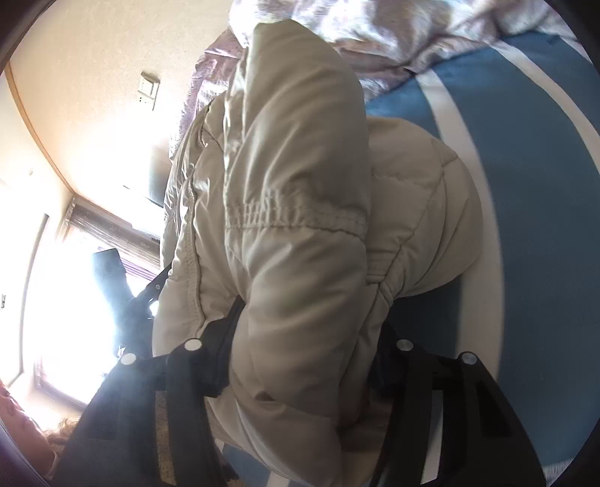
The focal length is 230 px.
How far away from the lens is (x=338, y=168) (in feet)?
0.223

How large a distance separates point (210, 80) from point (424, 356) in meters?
0.553

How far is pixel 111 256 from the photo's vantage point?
0.774 feet

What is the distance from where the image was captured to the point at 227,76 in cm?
35.2

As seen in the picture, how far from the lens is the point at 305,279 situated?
0.214ft

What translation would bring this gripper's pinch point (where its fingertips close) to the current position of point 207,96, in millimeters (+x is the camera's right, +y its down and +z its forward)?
(-207, -372, 282)

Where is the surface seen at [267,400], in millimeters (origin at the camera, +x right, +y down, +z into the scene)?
(-10, 52, 64)

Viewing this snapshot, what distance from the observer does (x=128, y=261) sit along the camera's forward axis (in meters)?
3.102

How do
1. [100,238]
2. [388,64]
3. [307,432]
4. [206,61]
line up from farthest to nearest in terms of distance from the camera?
[100,238] → [206,61] → [388,64] → [307,432]

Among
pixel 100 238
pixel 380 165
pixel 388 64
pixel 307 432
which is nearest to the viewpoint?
pixel 307 432

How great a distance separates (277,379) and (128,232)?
4.286 metres

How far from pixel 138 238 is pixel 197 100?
3.764m

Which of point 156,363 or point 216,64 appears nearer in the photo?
point 156,363

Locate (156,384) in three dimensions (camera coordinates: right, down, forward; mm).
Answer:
(-50, 49, 59)

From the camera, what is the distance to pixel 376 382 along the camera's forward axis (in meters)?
0.066

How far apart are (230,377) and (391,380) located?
0.057m

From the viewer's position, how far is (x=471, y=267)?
0.097m

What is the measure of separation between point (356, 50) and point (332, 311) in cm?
30.6

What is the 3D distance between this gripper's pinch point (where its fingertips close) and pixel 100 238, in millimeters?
4369

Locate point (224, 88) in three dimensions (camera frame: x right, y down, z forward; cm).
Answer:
(-15.1, -31.7, 37.3)

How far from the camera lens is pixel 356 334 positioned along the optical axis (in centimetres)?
7.4

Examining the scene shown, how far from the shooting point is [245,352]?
74mm

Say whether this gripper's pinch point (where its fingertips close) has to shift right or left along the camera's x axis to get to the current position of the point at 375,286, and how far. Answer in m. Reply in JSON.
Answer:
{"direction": "right", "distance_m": 0.027}

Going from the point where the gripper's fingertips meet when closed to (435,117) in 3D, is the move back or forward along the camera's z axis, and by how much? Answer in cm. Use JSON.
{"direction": "forward", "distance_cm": 3.2}

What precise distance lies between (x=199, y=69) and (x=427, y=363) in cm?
59.1

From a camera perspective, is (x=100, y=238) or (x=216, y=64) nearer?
(x=216, y=64)

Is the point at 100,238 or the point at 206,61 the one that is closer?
the point at 206,61
